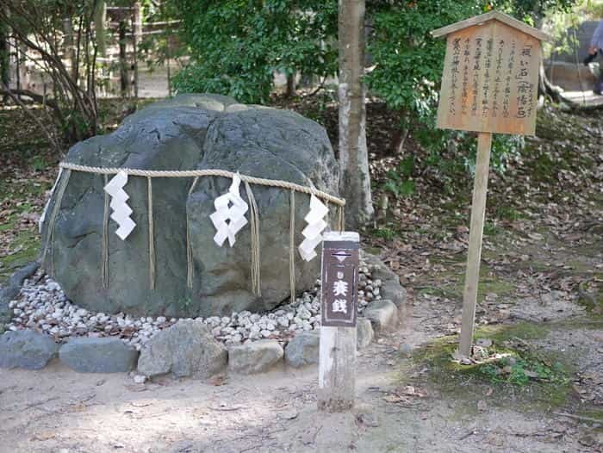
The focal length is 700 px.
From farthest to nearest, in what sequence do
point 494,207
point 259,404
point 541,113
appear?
point 541,113 > point 494,207 > point 259,404

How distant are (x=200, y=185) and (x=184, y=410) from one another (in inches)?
69.8

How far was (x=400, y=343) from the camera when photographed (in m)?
5.24

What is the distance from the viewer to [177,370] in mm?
4695

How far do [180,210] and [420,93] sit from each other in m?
3.33

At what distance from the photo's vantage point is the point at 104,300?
5582 millimetres

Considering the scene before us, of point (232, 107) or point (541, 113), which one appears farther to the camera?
point (541, 113)

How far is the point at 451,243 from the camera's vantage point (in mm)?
7930

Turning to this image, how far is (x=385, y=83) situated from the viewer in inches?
286

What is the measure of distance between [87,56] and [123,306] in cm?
615

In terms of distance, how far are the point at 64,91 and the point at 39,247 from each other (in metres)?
4.12

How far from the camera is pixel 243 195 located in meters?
5.15

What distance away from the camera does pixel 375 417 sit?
13.3 ft

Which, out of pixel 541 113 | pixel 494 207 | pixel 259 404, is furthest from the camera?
pixel 541 113

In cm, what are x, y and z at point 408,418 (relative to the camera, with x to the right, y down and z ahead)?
(63, 113, 411)

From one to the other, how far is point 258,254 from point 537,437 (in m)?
2.28

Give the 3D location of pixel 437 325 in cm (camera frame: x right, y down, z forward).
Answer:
(110, 80, 566)

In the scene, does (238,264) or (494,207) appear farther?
(494,207)

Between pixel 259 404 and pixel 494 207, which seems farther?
pixel 494 207

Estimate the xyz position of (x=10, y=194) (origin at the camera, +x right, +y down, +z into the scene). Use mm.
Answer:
(-3845, -427, 9242)

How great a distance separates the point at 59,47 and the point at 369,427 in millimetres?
10279

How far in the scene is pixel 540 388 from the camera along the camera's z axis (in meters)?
4.45

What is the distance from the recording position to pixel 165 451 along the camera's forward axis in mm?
3820
